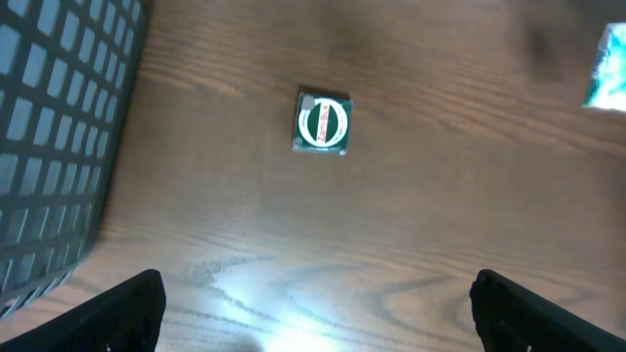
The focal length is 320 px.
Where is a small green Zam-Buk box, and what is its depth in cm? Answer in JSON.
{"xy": [325, 107], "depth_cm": 36.3}
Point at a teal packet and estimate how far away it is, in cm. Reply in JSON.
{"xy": [604, 97], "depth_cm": 28.3}
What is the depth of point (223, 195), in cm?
37.0
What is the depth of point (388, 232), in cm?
38.6
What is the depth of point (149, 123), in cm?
36.7
